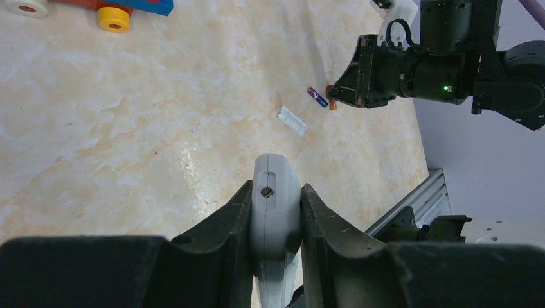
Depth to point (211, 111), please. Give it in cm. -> Maybe 34.4 cm.
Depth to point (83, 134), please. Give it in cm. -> Maybe 26.0 cm.
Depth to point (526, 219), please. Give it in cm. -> Maybe 64.8 cm.
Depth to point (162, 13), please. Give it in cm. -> Maybe 28.3 cm.
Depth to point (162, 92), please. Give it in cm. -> Maybe 30.8 cm.
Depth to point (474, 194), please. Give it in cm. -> Maybe 71.5 cm.
